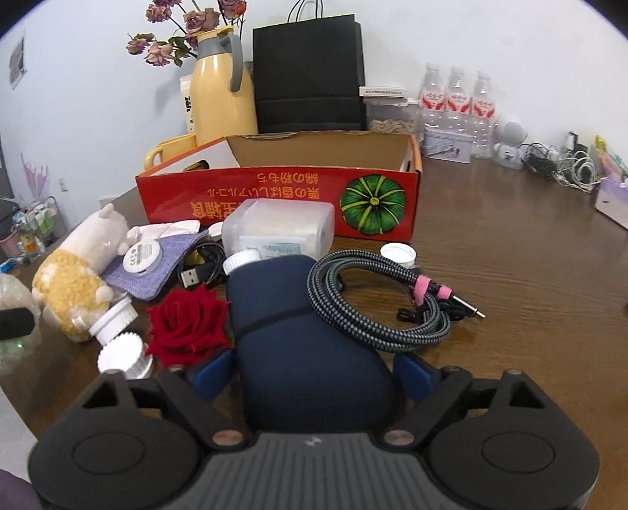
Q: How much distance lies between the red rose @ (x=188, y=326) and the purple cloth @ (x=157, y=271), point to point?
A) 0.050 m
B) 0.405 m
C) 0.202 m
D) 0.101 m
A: D)
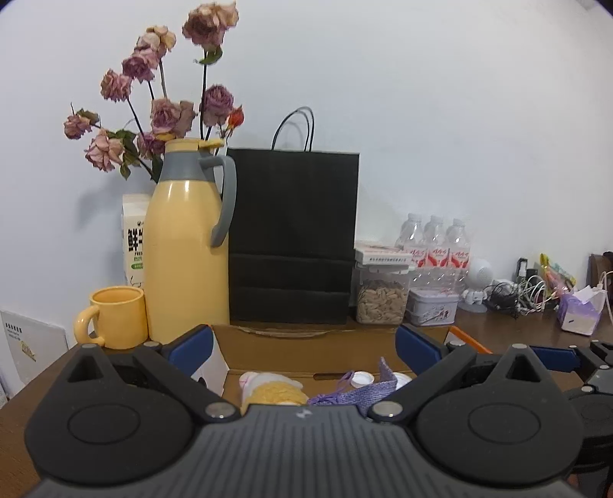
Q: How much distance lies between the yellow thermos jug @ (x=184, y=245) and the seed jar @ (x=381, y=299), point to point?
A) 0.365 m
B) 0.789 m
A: A)
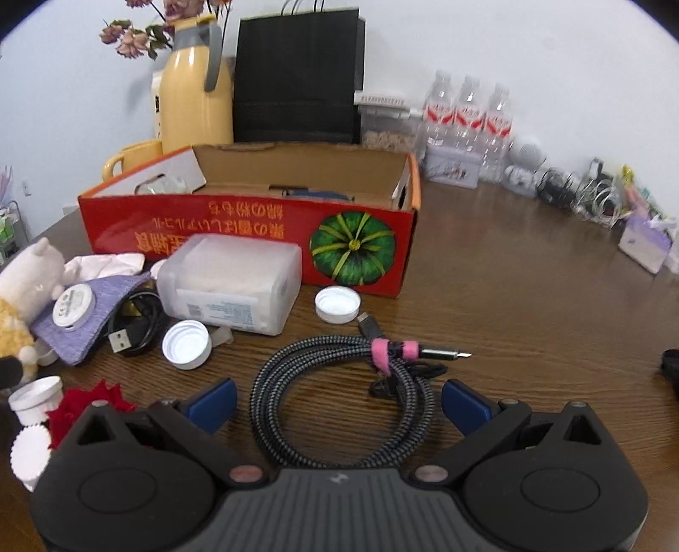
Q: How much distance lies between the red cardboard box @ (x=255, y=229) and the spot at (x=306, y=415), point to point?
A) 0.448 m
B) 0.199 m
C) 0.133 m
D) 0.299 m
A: C)
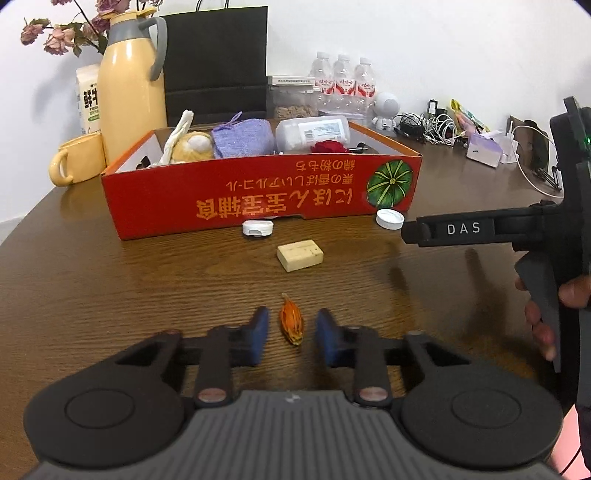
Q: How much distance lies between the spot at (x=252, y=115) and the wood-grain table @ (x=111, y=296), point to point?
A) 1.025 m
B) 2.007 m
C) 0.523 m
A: C)
